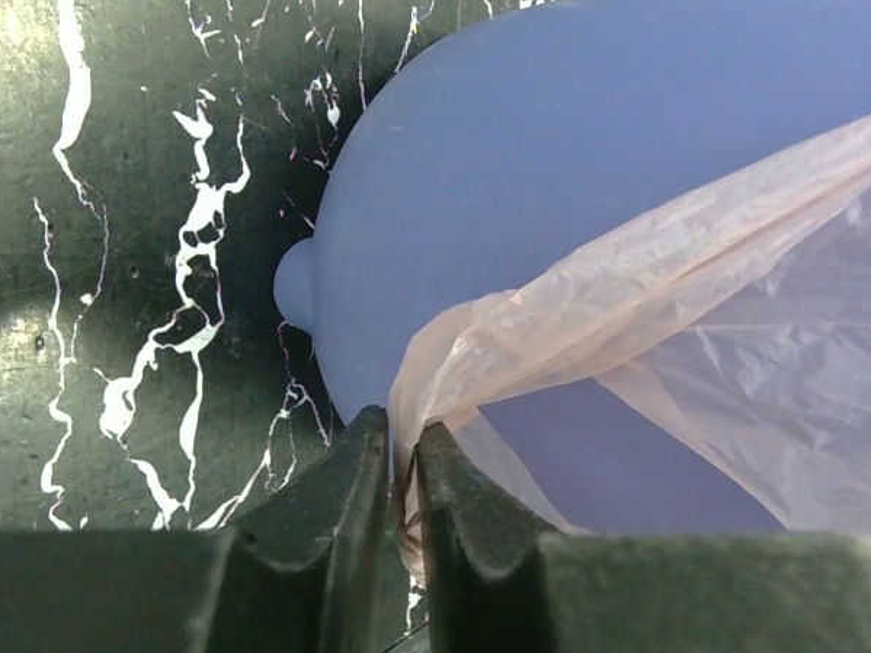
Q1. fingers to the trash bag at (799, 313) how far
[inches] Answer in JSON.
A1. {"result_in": 3.4}

